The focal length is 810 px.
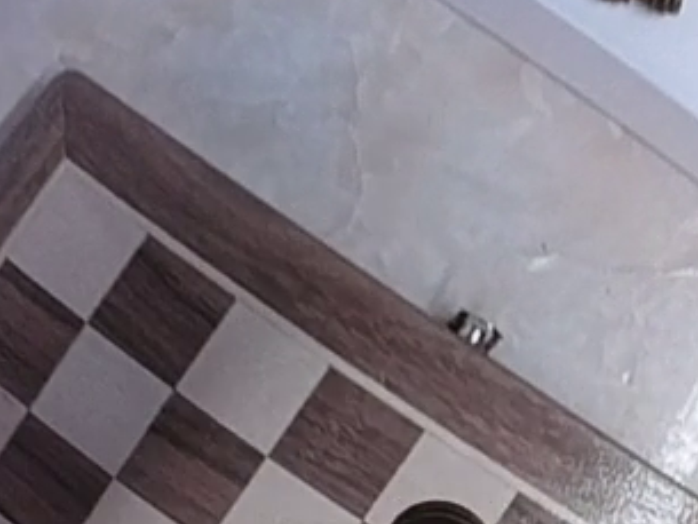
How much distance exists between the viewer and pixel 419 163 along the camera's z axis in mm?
247

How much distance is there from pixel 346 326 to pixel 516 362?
0.189ft

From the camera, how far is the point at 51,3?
0.253 metres

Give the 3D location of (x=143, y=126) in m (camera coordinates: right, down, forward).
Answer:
(-0.059, -0.038, 0.223)

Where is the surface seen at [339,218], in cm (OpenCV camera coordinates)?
(-0.3, -1.3, 24.5)

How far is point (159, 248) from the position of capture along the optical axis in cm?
21.8

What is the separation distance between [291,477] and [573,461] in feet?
0.251

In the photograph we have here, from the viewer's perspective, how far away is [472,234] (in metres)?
0.244

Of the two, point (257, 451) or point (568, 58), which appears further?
point (568, 58)

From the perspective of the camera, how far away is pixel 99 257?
0.217m

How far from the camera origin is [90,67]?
250 millimetres

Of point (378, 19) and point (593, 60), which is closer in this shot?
point (593, 60)

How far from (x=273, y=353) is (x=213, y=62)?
0.320 feet

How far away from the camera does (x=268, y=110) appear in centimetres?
24.9

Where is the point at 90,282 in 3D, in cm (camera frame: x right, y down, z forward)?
(-7.1, 0.6, 21.6)

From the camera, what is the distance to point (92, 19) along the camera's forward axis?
253mm

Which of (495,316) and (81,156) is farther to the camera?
(495,316)

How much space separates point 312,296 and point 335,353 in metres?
0.016

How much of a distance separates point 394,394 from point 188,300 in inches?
2.39

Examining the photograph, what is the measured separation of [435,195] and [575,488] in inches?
3.80

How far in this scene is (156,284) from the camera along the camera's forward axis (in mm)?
216
